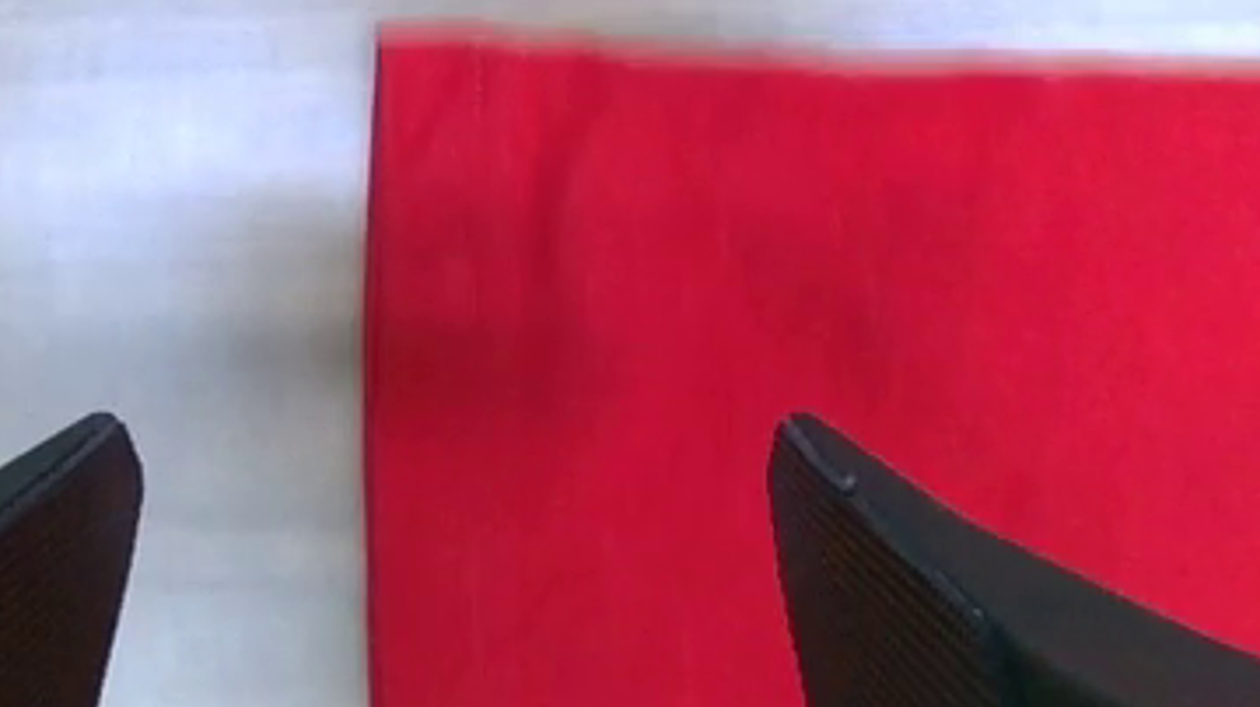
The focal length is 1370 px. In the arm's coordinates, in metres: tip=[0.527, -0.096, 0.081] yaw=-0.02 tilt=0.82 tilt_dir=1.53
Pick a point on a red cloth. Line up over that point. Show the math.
Red cloth: at (1251, 344)
Where the gripper would land: (457, 355)
Offset right in the image ≈ 0.123 m
Offset up in the image ≈ 0.000 m
Image right, in the arm's axes = (cos(yaw), sin(yaw)) = (cos(-0.02), sin(-0.02)) = (1.000, -0.020)
Image up, in the arm's axes = (-sin(yaw), cos(yaw)) = (0.020, 1.000)
Move = offset right × image right + offset up × image up = 0.123 × (1.000, -0.020) + 0.000 × (0.020, 1.000) = (0.123, -0.002) m
Goal = tip + move = (0.527, -0.096) + (0.123, -0.002) = (0.650, -0.098) m
Length of the move = √(0.123² + (-0.002)²) = 0.123 m
Lined up before the move (within 0.02 m)? 0.123 ≥ 0.02, so no
